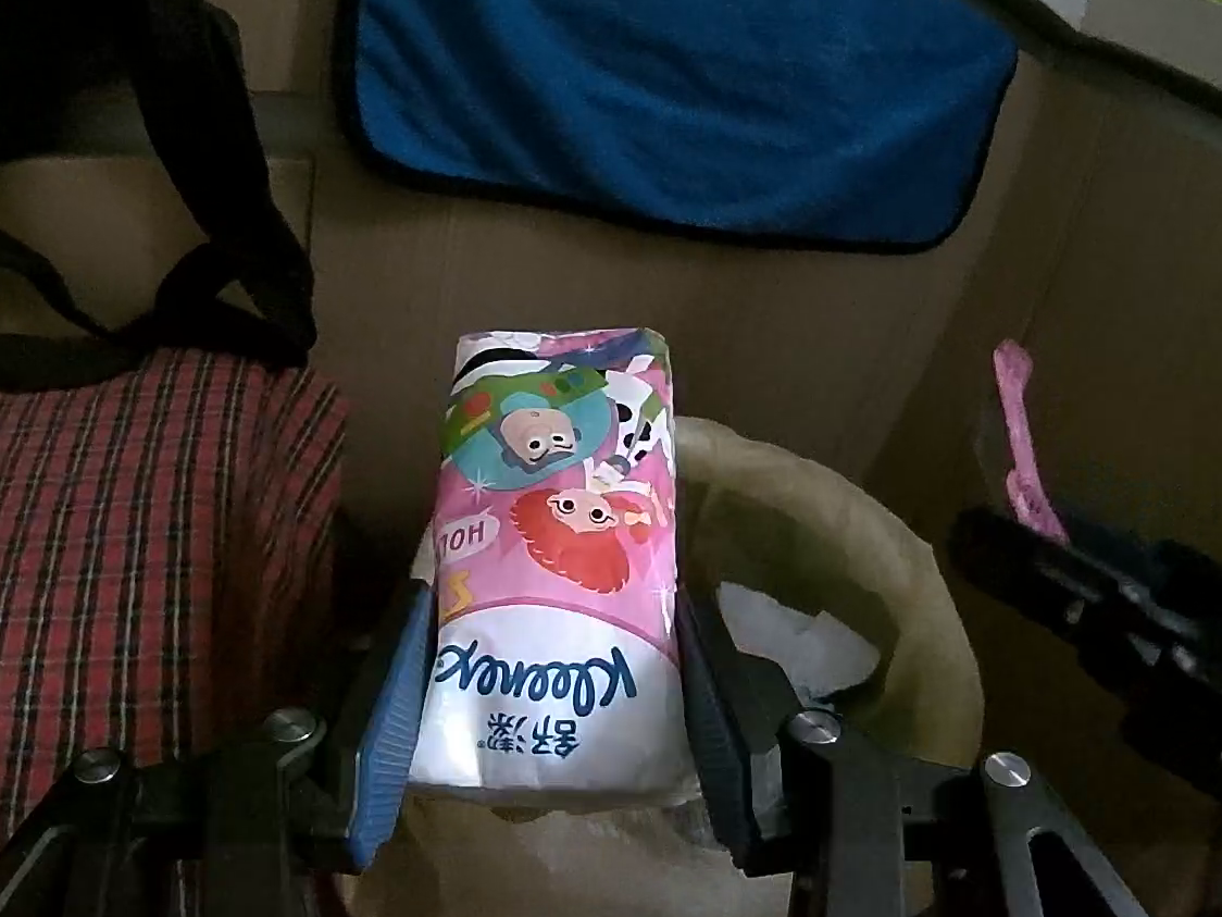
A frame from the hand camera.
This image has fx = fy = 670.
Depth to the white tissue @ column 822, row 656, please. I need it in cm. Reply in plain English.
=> The white tissue @ column 822, row 656 is at a depth of 27.0 centimeters.
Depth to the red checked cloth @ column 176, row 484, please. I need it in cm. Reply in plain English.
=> The red checked cloth @ column 176, row 484 is at a depth of 22.5 centimeters.
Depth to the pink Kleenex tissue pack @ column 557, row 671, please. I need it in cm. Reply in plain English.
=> The pink Kleenex tissue pack @ column 557, row 671 is at a depth of 10.2 centimeters.
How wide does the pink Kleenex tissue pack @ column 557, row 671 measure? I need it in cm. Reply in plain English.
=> The pink Kleenex tissue pack @ column 557, row 671 is roughly 4.3 centimeters across.
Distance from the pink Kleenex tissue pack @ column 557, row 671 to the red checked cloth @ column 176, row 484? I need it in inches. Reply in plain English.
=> The real-world distance between the red checked cloth @ column 176, row 484 and the pink Kleenex tissue pack @ column 557, row 671 is approximately 7.4 inches.
